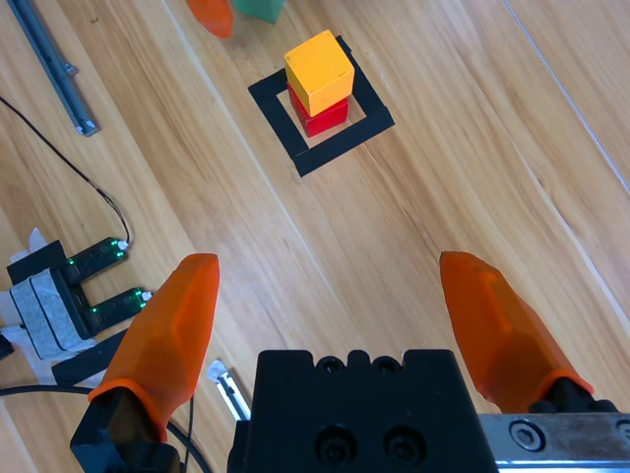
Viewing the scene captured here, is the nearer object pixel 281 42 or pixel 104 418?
pixel 104 418

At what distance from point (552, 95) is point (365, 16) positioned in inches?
7.62

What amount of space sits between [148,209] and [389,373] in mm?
337

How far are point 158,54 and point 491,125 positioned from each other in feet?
1.07

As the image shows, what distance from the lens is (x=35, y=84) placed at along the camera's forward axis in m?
0.37

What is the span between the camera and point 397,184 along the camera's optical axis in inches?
14.16

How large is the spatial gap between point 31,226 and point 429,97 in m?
0.40

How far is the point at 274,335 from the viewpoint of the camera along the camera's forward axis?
0.35 meters

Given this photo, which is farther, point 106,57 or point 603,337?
point 106,57

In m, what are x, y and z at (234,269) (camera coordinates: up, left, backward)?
(-0.023, 0.074, -0.357)

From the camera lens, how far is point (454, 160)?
0.36 metres

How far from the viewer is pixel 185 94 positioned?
369 mm

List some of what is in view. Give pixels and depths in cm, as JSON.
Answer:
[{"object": "metal bar", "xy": [49, 69], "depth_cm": 35.7}]

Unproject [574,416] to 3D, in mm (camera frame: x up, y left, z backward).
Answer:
(-35, -53, -78)

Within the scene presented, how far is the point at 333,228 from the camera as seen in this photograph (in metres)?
0.36

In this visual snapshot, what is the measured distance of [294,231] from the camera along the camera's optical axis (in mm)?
359

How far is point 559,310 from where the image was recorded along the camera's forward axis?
35.0 cm

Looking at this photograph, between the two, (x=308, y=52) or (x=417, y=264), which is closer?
(x=308, y=52)
